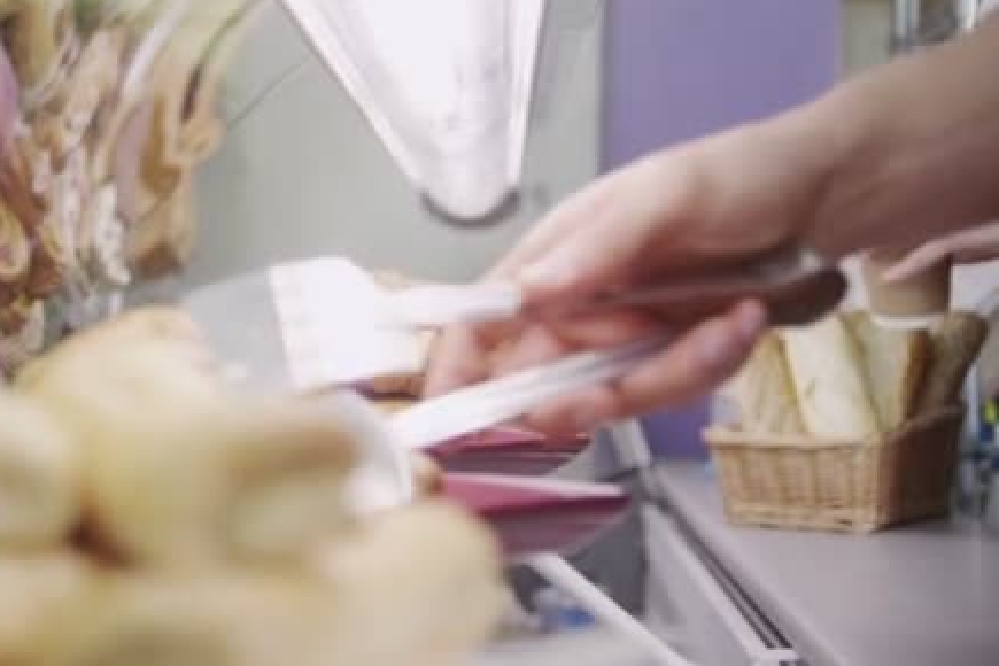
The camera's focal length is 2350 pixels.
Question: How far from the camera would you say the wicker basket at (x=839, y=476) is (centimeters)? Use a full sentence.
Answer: The camera is separated from the wicker basket at (x=839, y=476) by 230.6 cm.

